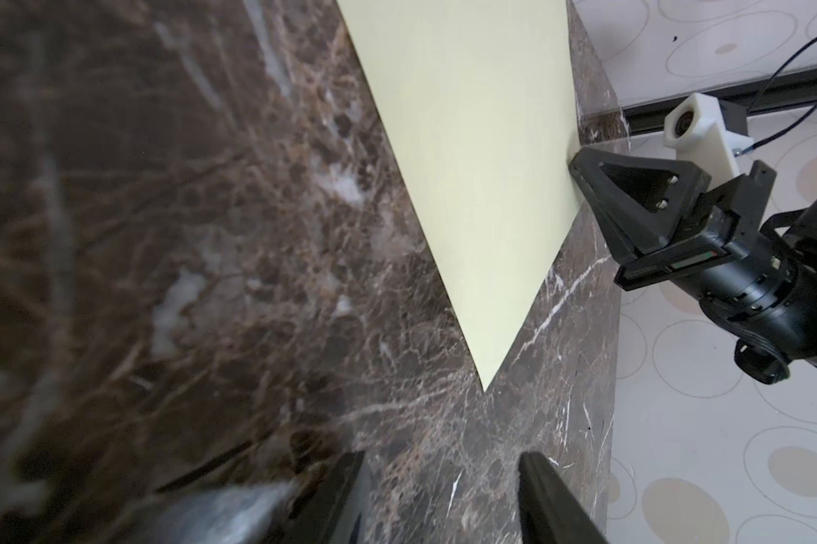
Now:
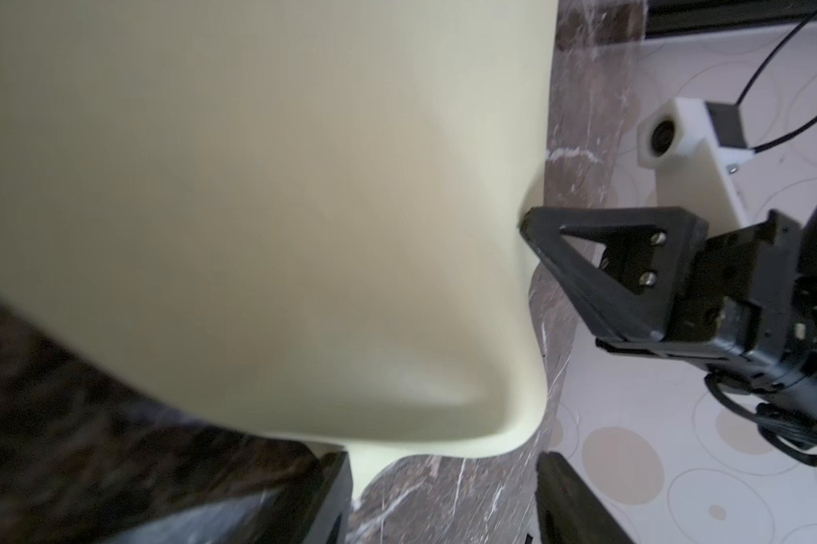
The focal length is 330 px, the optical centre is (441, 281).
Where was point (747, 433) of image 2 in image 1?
[801, 475]
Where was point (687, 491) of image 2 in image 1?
[754, 539]
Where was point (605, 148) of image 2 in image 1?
hidden
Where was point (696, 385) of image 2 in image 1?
[740, 430]
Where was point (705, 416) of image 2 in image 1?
[756, 459]
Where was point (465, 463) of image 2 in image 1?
hidden
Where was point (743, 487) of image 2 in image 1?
[810, 530]
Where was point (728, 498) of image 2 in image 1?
[797, 543]
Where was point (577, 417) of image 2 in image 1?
[631, 471]
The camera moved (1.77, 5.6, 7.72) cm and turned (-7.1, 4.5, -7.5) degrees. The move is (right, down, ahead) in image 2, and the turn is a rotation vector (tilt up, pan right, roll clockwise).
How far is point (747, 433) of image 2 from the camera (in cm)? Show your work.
In image 1: (801, 475)
Lens distortion: small, but non-square pixels can throw off triangulation
Estimated depth ≈ 39.6 cm
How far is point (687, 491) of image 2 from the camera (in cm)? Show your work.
In image 1: (754, 539)
Lens distortion: small, but non-square pixels can throw off triangulation
Estimated depth ≈ 43.4 cm
